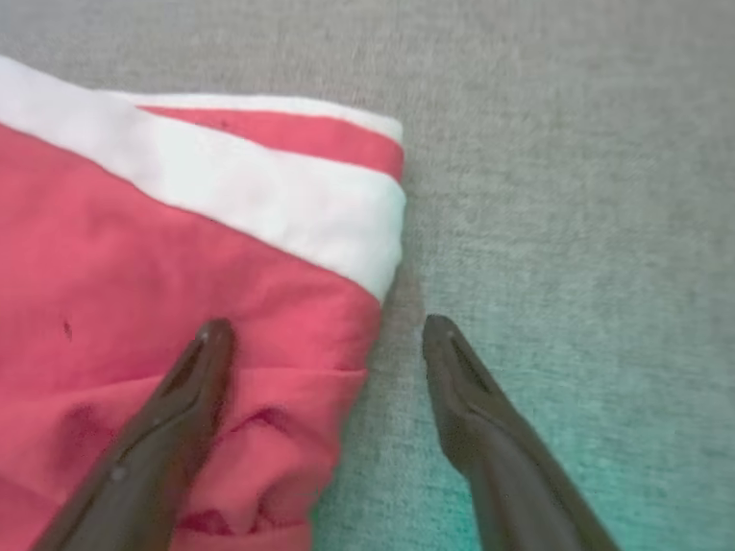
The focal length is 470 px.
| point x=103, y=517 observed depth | 5.8 cm |
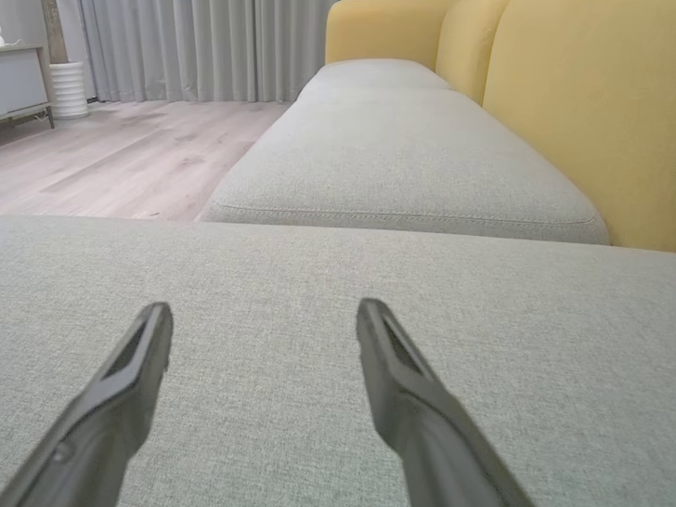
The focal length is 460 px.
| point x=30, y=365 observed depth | 24.0 cm |
